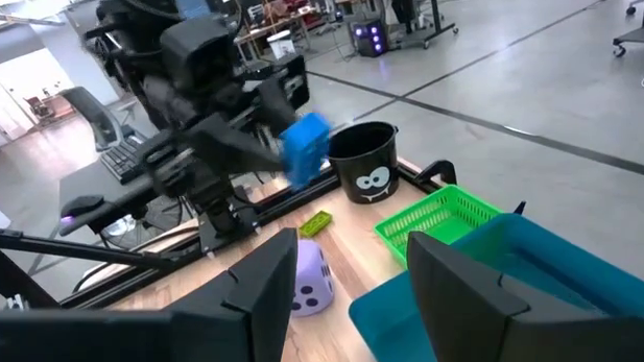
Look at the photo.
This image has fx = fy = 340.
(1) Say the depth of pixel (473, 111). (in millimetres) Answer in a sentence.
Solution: Pixel (473, 111) lies at roughly 2728 mm from the camera.
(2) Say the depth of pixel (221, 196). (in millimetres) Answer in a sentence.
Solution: Pixel (221, 196) lies at roughly 670 mm from the camera.
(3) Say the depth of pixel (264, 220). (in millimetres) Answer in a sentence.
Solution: Pixel (264, 220) lies at roughly 720 mm from the camera.
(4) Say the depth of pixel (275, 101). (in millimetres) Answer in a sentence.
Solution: Pixel (275, 101) lies at roughly 301 mm from the camera.
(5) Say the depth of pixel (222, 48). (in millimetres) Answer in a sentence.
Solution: Pixel (222, 48) lies at roughly 284 mm from the camera.
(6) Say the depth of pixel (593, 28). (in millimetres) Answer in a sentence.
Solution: Pixel (593, 28) lies at roughly 3346 mm from the camera.
